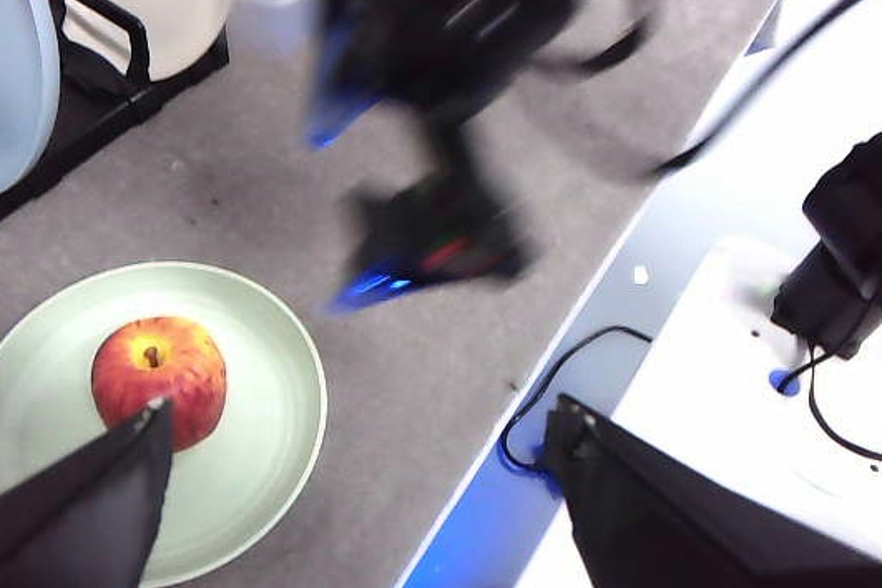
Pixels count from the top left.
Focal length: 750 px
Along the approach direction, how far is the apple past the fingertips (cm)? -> 25.7 centimetres
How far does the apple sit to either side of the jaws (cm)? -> left: 11.1 centimetres
